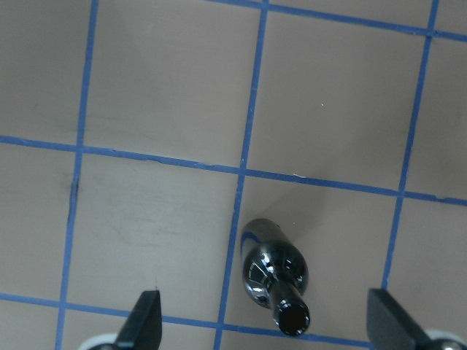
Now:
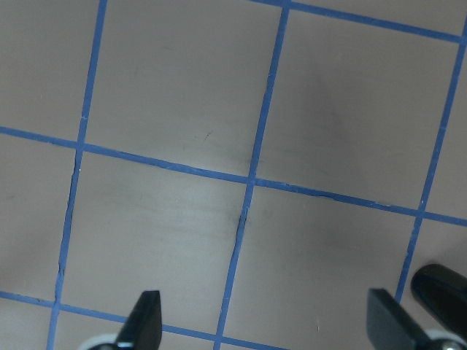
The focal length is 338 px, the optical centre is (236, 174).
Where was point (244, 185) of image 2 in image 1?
[73, 153]
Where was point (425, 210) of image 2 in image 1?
[246, 167]
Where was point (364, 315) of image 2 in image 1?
[200, 272]
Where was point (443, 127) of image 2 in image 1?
[254, 89]
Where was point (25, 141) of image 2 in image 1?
out of view
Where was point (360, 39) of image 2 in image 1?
[168, 10]
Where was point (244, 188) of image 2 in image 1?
[73, 156]
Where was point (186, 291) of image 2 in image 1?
[26, 259]
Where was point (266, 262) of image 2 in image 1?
[101, 227]
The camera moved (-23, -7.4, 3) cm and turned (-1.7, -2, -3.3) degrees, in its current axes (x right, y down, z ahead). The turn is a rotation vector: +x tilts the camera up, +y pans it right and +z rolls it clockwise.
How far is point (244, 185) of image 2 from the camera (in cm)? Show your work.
Same point in image 1: (73, 153)
Lens distortion: small
Without the rotation = (73, 153) rotated by (1.7, 2, 3.3) degrees = (89, 134)
Shift in x = 89 - 244 = -155 px
Pixels from centre = 89 - 236 = -147 px
Depth = (focal length × move right - pixels from centre × move ahead) / shift = (338 × (-23) - (-147) × 3) / (-155) = (-7774 - (-441)) / (-155) = -7333 / (-155) = 47.3 cm
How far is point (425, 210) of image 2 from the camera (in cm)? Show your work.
Same point in image 1: (246, 167)
Lens distortion: small
Without the rotation = (246, 167) rotated by (1.7, 2, 3.3) degrees = (259, 158)
Shift in x = 259 - 425 = -166 px
Pixels from centre = 259 - 236 = 23 px
Depth = (focal length × move right - pixels from centre × move ahead) / shift = (338 × (-23) - 23 × 3) / (-166) = (-7774 - 69) / (-166) = -7843 / (-166) = 47.2 cm
